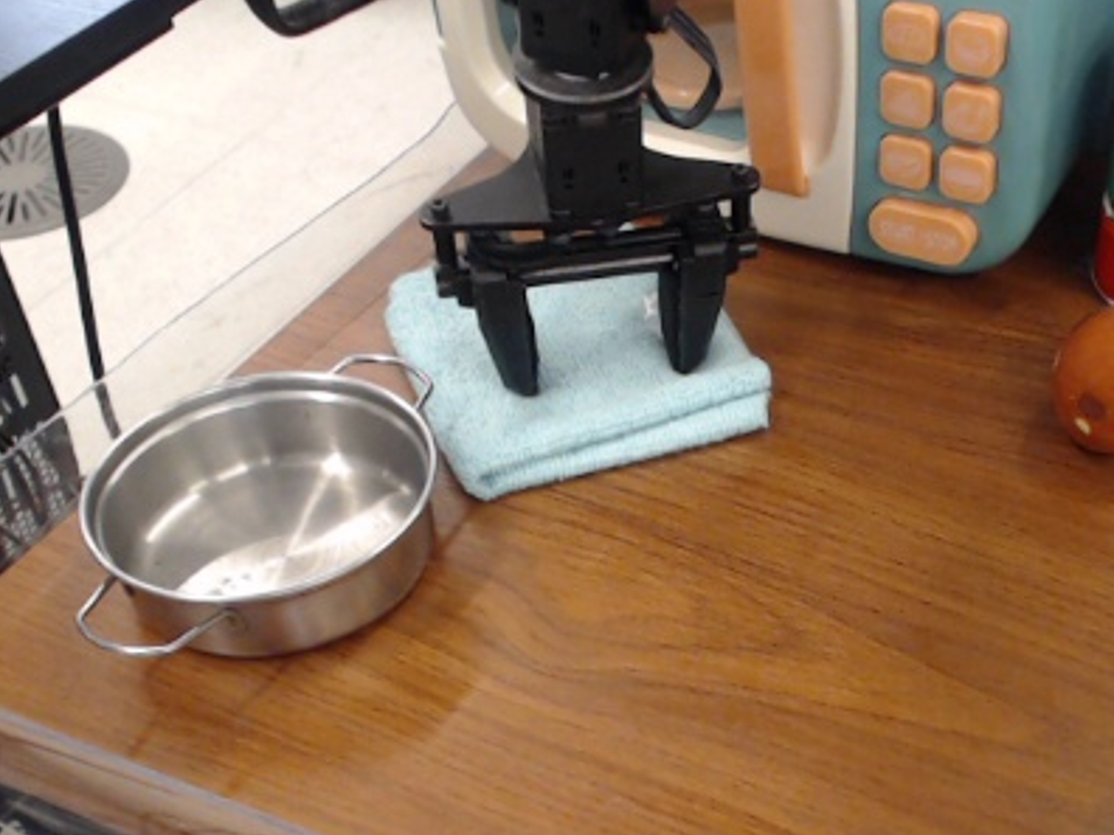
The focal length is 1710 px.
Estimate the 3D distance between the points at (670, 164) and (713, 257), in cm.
3.2
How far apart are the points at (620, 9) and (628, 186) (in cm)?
5.8
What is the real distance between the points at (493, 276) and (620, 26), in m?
0.089
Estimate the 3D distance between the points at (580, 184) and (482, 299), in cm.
4.8
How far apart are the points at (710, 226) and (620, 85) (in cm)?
6.5
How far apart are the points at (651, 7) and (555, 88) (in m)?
0.035
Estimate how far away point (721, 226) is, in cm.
54.1
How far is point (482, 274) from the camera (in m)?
0.516
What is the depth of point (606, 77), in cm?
47.4
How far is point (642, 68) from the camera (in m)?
0.483
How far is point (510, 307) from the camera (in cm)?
52.6
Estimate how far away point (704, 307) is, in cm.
54.5
